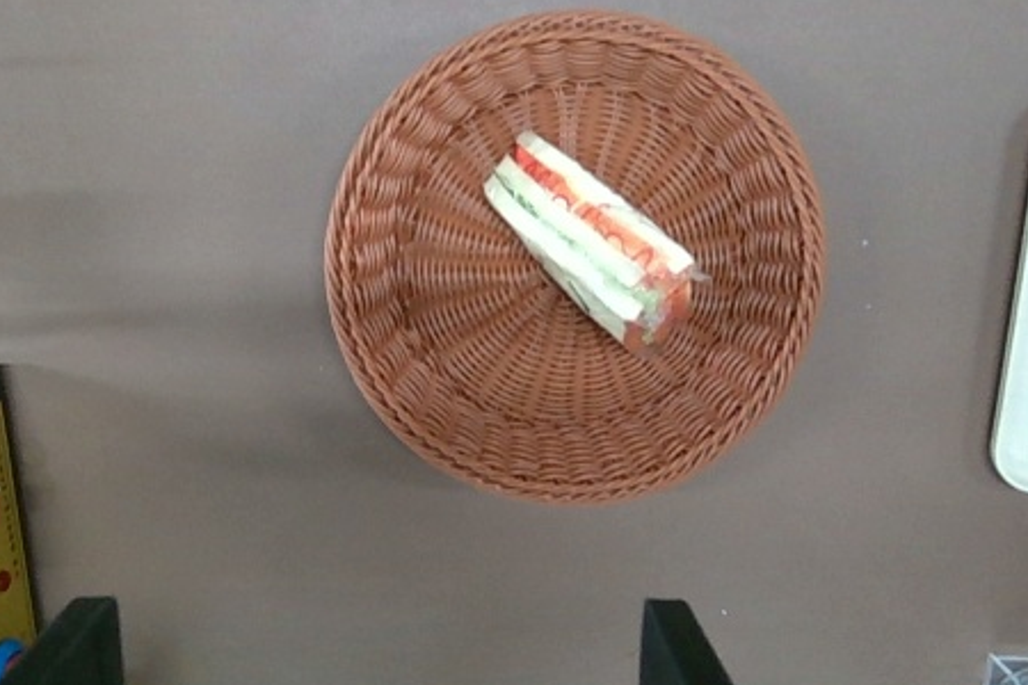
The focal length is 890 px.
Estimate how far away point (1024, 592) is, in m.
0.626
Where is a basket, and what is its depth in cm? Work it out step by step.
Position in the image: (428, 343)
Edges: (325, 258), (823, 258)
Size in pixels = 823 - 325 = 498 px
Physical size ≈ 29.4 cm
Distance = focal length · physical size / size in pixels = 890 · 29.4 / 498 = 52.5 cm
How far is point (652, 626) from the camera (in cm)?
13.7
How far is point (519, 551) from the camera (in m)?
0.627
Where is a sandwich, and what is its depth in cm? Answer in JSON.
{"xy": [590, 240], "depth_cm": 47.8}
